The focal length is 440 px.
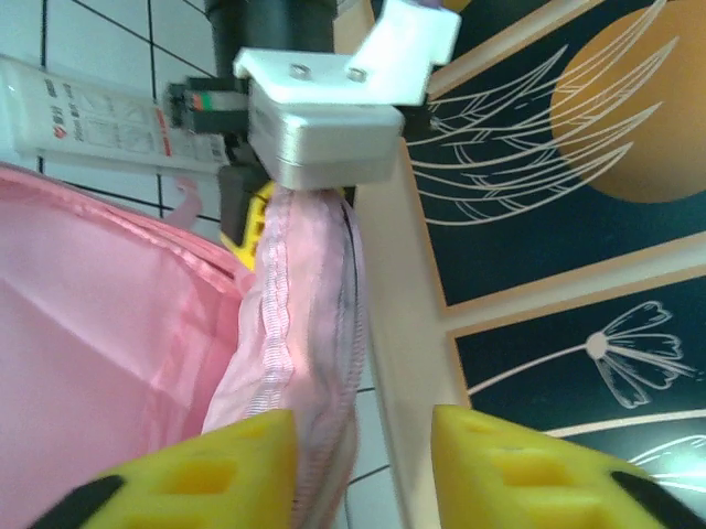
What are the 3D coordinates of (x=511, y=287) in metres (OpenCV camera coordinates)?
(0.201, 0.023, 0.552)

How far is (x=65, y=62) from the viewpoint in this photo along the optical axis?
38.6 cm

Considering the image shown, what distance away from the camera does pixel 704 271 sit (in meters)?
0.441

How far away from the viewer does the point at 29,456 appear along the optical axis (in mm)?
236

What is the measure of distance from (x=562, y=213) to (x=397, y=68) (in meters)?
0.456

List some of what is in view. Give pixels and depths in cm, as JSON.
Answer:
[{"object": "back wall", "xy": [397, 276], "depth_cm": 64.4}]

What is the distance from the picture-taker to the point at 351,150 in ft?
0.464

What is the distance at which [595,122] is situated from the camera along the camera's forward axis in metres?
0.521

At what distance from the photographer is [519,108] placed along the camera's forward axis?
0.578m

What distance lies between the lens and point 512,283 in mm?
552

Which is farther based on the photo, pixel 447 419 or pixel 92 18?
pixel 92 18

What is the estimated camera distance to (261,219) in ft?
0.656

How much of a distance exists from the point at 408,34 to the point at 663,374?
1.554ft

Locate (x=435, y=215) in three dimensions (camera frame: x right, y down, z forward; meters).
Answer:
(0.118, -0.077, 0.626)

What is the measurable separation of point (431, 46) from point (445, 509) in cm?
13.2

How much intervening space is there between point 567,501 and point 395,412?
1.897ft

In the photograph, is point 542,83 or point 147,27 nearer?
point 147,27

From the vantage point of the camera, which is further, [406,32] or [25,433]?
[25,433]
